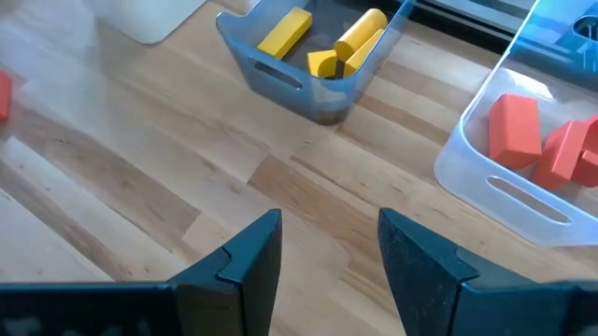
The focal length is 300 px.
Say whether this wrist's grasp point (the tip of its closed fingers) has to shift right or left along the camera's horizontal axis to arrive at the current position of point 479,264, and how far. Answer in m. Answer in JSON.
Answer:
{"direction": "right", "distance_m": 0.028}

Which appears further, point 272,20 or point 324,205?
point 272,20

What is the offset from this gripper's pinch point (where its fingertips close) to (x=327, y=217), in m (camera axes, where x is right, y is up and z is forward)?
(0.010, -0.026, 0.166)

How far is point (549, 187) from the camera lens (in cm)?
26.3

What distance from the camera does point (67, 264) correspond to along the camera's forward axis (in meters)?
0.267

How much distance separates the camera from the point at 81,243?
0.275m

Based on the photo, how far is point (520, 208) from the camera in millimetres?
231

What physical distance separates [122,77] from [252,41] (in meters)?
0.161

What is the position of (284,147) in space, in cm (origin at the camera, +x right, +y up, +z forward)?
(-2.0, 2.1, 30.6)

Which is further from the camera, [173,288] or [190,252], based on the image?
[190,252]

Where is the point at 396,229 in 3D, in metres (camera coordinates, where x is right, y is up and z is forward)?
(0.027, -0.017, 0.088)

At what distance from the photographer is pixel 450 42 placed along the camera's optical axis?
35.0cm

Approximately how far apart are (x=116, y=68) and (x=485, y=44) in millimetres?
429

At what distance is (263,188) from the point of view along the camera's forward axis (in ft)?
0.950

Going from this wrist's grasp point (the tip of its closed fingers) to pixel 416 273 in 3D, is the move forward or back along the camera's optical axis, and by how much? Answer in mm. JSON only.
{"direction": "back", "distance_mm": 32}

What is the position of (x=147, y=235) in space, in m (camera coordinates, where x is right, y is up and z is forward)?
(-0.144, -0.061, 0.275)

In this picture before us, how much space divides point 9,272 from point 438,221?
0.385m

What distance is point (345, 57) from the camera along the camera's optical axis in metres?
0.322

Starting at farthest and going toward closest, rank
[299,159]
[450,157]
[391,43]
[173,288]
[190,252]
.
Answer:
1. [391,43]
2. [299,159]
3. [190,252]
4. [450,157]
5. [173,288]

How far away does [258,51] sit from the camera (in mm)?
253

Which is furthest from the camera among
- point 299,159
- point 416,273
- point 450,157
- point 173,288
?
point 299,159

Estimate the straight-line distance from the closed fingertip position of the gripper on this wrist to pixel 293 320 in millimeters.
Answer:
171

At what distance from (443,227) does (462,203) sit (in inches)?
1.22

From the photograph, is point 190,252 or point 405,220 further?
point 190,252

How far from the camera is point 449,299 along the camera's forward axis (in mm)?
64

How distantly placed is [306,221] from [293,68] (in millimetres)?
133

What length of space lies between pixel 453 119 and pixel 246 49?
21.6 cm
